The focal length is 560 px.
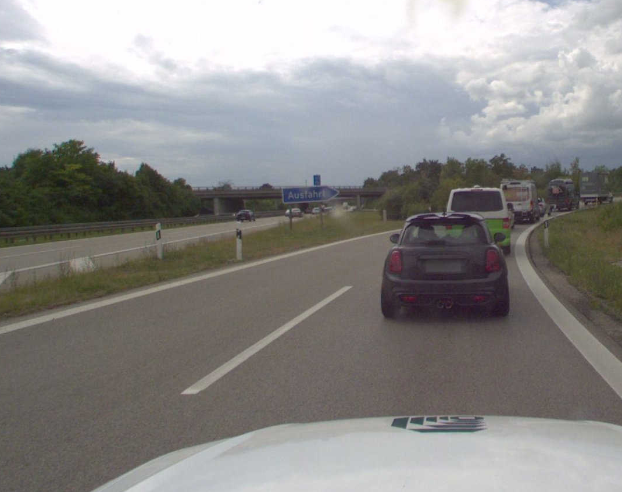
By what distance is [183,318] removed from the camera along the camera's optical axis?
846cm

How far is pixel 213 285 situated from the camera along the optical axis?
1170cm

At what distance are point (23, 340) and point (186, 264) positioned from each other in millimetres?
7749

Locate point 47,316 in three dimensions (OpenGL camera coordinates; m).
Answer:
(-3.56, -0.94, -9.07)

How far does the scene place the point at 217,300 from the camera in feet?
32.6

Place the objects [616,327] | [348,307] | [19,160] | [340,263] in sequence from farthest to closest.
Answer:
[19,160] > [340,263] > [348,307] > [616,327]

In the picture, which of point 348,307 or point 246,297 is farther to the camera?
point 246,297

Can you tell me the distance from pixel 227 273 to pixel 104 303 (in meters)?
3.92

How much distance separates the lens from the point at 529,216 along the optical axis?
100 ft

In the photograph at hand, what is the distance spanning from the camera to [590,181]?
5685 cm

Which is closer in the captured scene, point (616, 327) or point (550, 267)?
point (616, 327)

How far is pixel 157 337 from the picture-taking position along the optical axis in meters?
7.50

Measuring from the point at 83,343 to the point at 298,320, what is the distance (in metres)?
2.47

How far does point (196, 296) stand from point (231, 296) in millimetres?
563

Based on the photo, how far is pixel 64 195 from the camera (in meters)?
84.4

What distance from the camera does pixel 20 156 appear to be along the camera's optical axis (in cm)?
8747

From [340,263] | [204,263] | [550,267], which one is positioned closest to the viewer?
[550,267]

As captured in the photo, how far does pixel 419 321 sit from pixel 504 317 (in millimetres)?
1113

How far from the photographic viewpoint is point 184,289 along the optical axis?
11371 mm

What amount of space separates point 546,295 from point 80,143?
88023mm

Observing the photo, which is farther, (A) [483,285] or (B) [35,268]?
(B) [35,268]

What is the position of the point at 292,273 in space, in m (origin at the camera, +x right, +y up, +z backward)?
(-0.28, -0.58, -13.26)

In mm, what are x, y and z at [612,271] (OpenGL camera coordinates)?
(5972, -533, -10239)
